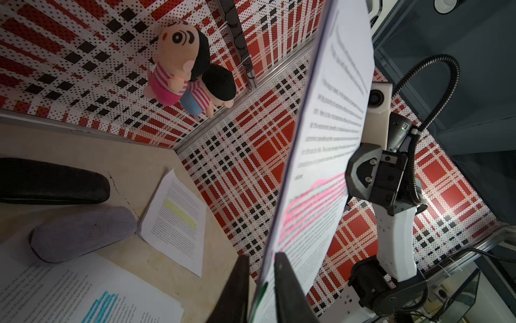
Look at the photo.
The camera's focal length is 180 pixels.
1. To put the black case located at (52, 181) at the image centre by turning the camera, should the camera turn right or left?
Left.
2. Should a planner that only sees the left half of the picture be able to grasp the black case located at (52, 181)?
Yes.
